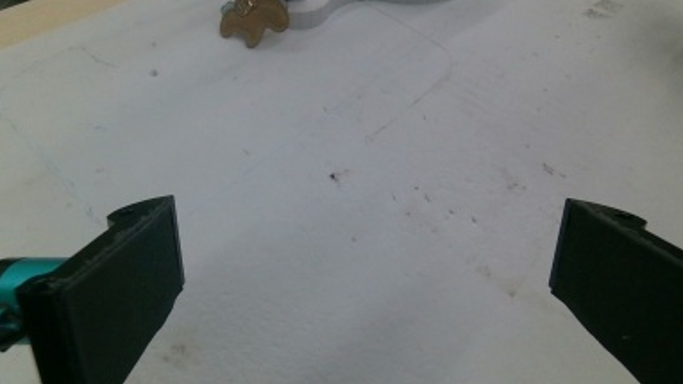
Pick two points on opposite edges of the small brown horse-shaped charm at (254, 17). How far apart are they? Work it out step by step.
Real size ≈ 5.5 cm
Endpoints: (223, 33), (285, 2)
Apparent size = sqrt((285 - 223)^2 + (33 - 2)^2) = 69 px
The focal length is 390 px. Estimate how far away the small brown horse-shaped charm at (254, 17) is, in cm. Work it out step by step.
Distance = focal length * real size / apparent size = 390 * 5.5 / 69 = 31.1 cm
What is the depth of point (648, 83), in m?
0.320
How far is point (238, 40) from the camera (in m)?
0.307
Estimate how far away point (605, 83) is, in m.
0.316
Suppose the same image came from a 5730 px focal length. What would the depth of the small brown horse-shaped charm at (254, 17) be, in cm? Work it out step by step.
Distance = focal length * real size / apparent size = 5730 * 5.5 / 69 = 456.7 cm
